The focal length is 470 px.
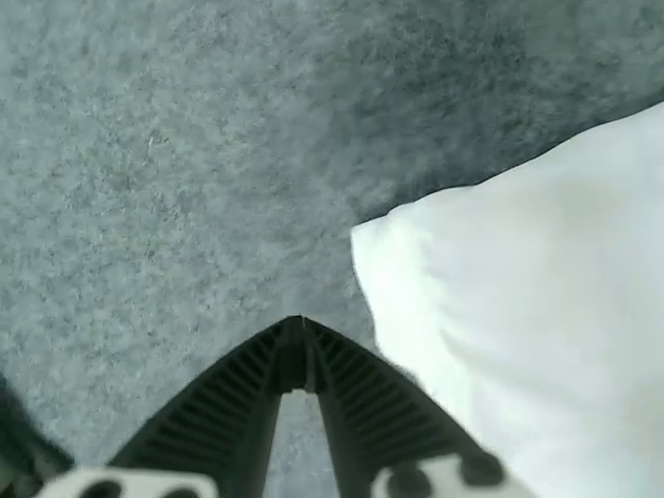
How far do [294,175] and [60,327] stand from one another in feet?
0.48

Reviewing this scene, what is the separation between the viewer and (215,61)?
8.26 inches

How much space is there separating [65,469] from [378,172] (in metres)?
0.23

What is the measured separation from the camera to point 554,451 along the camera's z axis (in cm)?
21.3

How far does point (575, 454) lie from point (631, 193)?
11.8cm

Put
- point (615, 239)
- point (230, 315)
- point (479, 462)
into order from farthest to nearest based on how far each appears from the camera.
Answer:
point (230, 315) > point (615, 239) > point (479, 462)

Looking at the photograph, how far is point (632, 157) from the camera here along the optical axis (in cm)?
18.9

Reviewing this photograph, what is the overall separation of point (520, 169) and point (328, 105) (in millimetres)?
86

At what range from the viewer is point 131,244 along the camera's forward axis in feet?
0.76

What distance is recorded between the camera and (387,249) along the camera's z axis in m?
0.21

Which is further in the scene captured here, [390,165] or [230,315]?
[230,315]

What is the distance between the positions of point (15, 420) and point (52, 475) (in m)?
0.04

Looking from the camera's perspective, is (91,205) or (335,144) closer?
(335,144)

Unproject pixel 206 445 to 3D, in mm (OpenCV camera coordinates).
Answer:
(-22, 35, 85)

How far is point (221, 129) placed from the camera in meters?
0.21

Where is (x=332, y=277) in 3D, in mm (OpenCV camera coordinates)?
(1, 13, 216)

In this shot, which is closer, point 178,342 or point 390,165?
point 390,165

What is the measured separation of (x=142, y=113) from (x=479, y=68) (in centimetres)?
15.2

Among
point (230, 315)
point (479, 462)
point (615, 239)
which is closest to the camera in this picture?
point (479, 462)

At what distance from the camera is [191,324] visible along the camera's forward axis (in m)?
0.23

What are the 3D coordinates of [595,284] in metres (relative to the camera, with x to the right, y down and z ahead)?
(0.112, 0.015, 0.199)

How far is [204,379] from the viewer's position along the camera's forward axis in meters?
0.10

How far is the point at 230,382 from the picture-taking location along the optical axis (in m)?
0.10
